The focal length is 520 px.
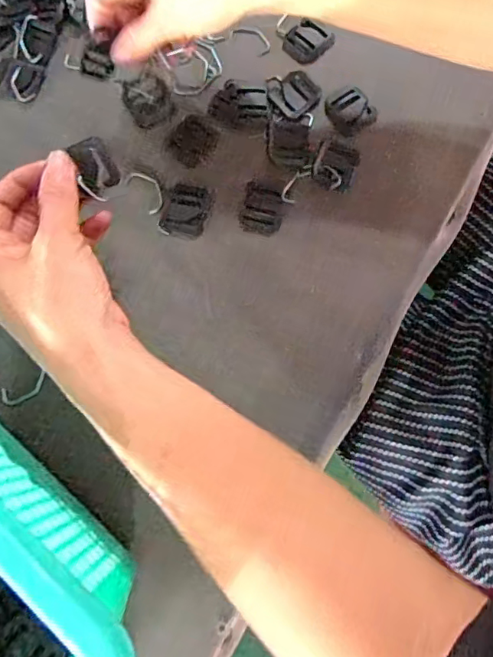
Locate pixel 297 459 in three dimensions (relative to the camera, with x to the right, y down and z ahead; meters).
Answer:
(0.030, 0.067, 0.302)

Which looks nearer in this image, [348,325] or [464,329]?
[348,325]

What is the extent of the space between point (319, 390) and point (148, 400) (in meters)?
0.130

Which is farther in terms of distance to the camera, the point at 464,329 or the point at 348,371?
the point at 464,329

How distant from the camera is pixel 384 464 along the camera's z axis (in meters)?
0.453

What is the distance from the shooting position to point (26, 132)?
40.6cm

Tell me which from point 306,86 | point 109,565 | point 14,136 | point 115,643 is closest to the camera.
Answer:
point 115,643

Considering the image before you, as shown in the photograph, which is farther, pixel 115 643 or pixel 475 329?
pixel 475 329

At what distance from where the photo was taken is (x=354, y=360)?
14.26 inches

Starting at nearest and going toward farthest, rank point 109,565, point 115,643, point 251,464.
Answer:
point 115,643 < point 251,464 < point 109,565

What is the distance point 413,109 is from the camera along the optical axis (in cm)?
34.8

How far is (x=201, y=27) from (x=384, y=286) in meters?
0.209

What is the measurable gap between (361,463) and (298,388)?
14.1 centimetres

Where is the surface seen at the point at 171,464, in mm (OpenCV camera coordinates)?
(-32, 58, 263)

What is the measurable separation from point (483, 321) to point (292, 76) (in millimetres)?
269

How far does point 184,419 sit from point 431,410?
0.247m

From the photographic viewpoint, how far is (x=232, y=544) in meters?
0.262

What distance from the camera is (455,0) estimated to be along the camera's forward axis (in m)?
0.237

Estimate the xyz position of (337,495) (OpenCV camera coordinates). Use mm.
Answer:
(51, 85, 298)

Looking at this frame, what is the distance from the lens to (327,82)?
35.3cm

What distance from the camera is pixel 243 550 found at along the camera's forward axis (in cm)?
26.3

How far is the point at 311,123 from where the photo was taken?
1.165 ft

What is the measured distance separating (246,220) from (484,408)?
246 mm
